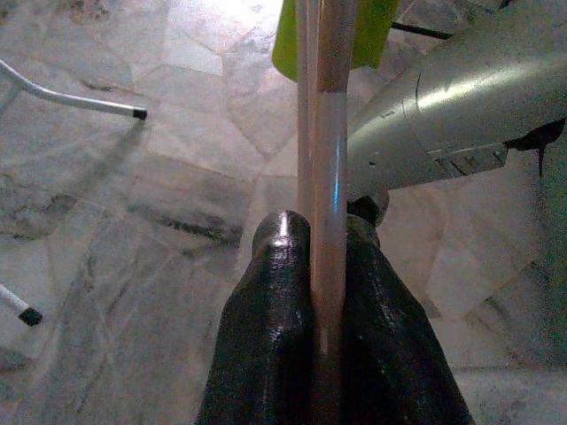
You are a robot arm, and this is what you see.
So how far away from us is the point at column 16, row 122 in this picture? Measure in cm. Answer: 82.4 cm.
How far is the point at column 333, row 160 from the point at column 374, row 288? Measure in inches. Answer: 0.9 in.
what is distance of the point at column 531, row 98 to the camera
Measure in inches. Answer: 7.8 in.
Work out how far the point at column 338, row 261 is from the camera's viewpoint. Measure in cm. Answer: 6.3 cm.
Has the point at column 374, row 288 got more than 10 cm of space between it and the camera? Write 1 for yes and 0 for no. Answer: 0
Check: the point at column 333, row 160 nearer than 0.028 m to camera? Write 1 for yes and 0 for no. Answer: 0
